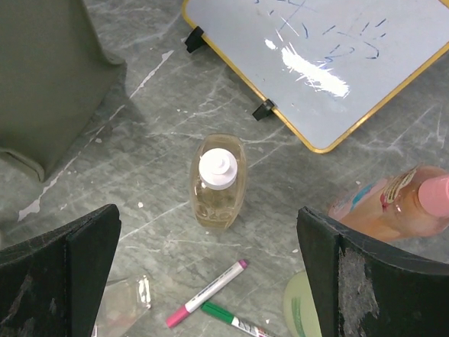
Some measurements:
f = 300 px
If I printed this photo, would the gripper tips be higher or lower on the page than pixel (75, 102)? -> The gripper tips are lower in the photo.
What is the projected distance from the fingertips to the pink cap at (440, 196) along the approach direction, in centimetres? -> Something like 4.2 cm.
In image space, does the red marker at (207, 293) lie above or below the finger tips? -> In the camera image, the red marker at (207, 293) is below the finger tips.
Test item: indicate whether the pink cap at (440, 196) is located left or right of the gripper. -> Right for the pink cap at (440, 196).
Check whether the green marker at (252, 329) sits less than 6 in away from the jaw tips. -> No.
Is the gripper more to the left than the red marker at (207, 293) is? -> No.
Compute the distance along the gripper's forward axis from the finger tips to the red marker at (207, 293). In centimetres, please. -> Still 4.1 cm.
